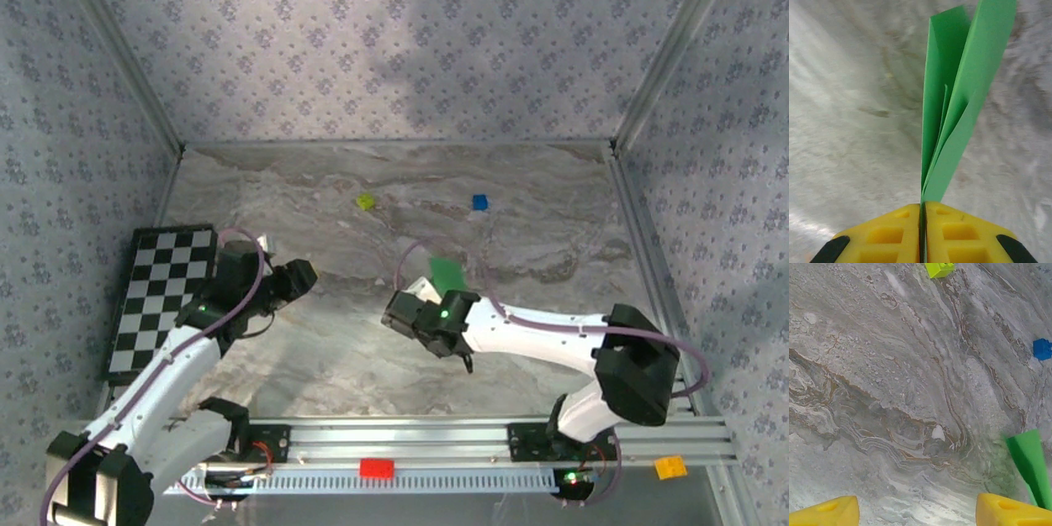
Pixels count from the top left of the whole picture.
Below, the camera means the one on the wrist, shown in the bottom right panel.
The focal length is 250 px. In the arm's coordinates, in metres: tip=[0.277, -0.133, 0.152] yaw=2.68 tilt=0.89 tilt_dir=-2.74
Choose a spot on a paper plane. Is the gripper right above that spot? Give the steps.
Paper plane: pixel (1031, 461)
Going straight down, the gripper lands at: (808, 482)
Error right in the image ≈ 0.322 m
Error up in the image ≈ 0.019 m
Image right, in the arm's axes = (cos(yaw), sin(yaw)) = (cos(2.68), sin(2.68)) = (-0.895, 0.445)
Image up, in the arm's axes = (-sin(yaw), cos(yaw)) = (-0.445, -0.895)
Move = error right · image right + error up · image up = 0.322 · (-0.895, 0.445) + 0.019 · (-0.445, -0.895) = (-0.297, 0.126) m
Goal = tip + move = (0.277, -0.133) + (-0.297, 0.126) = (-0.020, -0.007) m
Distance to move = √((-0.297)² + 0.126²) = 0.323 m
Lined up (within 0.02 m)? 0.323 ≥ 0.02, so no
